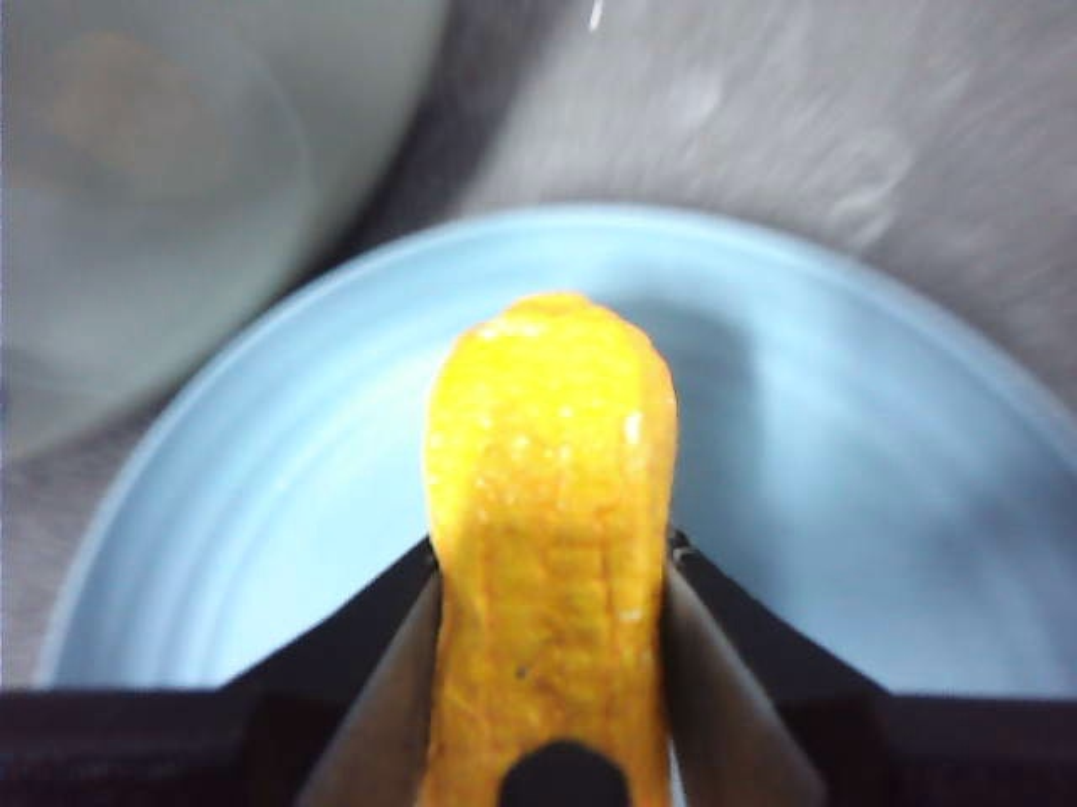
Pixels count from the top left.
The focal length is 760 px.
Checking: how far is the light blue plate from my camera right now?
That's 13.4 centimetres.

